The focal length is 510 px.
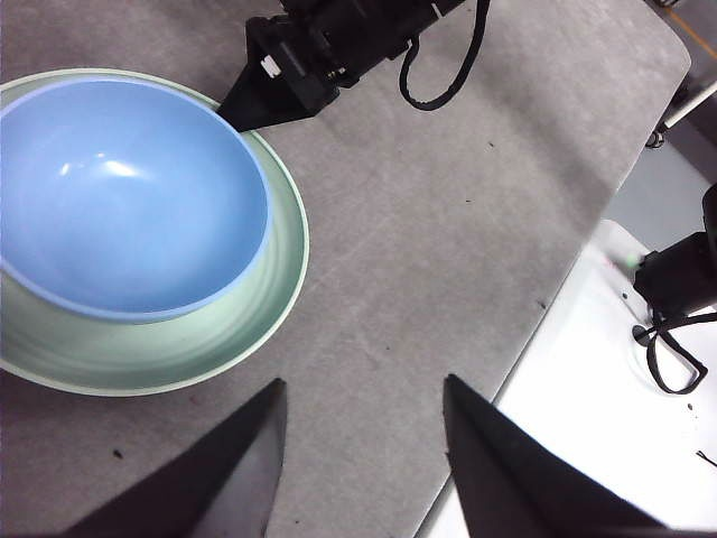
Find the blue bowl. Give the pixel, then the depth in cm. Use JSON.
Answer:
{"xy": [124, 196], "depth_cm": 29.0}

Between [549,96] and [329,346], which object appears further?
[549,96]

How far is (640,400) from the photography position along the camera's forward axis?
42.4 cm

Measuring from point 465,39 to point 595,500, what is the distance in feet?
1.794

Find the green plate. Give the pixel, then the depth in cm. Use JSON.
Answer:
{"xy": [169, 353], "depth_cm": 26.8}

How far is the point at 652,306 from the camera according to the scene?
0.475 m

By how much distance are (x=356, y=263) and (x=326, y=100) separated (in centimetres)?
11.3

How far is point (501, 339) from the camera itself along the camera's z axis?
1.276ft

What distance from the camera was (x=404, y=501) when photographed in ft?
1.005

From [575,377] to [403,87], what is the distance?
27.4 centimetres

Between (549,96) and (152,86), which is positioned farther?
(549,96)

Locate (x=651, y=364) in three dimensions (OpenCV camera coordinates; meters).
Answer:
(0.248, 0.083, 0.446)

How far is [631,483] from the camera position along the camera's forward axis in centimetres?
38.3

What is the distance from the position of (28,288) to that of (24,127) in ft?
0.255

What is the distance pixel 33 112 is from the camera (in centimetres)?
24.4

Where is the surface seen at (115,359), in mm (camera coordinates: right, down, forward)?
(-125, 45, 255)

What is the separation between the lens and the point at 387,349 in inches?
13.56

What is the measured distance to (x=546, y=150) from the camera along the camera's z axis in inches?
20.28

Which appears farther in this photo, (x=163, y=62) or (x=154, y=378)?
(x=163, y=62)
